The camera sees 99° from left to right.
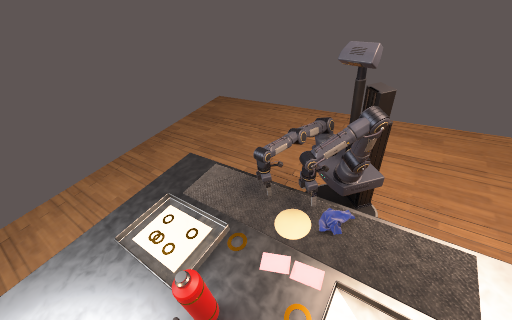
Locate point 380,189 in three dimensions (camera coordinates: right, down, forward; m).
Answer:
(1.196, 0.283, 2.120)

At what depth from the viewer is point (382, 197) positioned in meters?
2.043

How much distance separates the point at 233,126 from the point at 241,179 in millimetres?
2284

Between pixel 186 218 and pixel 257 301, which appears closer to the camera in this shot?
pixel 257 301

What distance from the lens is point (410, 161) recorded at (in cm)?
236.0

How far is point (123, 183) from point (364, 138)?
9.107 feet

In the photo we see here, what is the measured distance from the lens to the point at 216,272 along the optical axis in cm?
91.2

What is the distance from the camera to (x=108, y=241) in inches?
43.66

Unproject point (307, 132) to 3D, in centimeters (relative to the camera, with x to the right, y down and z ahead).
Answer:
(30.3, -16.2, 129.8)

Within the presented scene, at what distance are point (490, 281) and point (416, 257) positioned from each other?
0.215 metres

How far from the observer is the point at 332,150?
0.921 metres

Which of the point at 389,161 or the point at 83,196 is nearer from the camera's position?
the point at 389,161

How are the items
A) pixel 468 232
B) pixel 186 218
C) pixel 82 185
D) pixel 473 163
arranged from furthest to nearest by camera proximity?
1. pixel 82 185
2. pixel 473 163
3. pixel 468 232
4. pixel 186 218

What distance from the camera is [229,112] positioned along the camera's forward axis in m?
3.921

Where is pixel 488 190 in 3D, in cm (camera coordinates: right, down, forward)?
(205.3, 26.9, 194.9)

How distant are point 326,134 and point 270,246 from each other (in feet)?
2.849

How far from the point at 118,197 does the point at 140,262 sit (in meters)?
1.924

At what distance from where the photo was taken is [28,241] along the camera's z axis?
2204 mm

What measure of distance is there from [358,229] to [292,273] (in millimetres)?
352

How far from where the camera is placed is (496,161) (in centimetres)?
219.8

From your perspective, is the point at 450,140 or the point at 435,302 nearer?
the point at 435,302

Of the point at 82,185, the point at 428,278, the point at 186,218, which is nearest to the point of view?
the point at 428,278

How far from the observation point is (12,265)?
2007 millimetres
